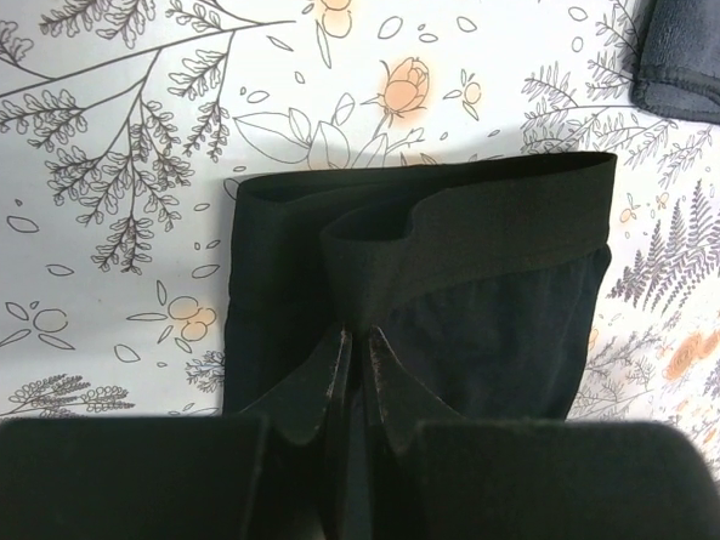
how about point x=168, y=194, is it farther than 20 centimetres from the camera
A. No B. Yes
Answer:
A. No
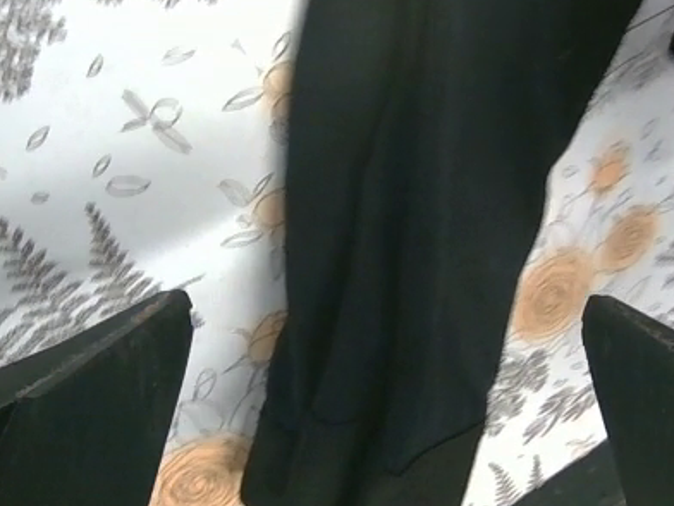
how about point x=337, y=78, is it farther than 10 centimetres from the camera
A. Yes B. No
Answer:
A. Yes
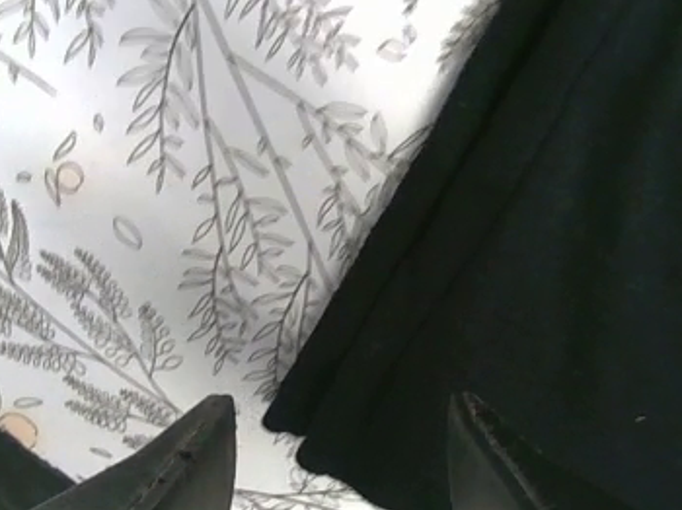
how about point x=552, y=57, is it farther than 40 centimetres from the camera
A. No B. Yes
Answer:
A. No
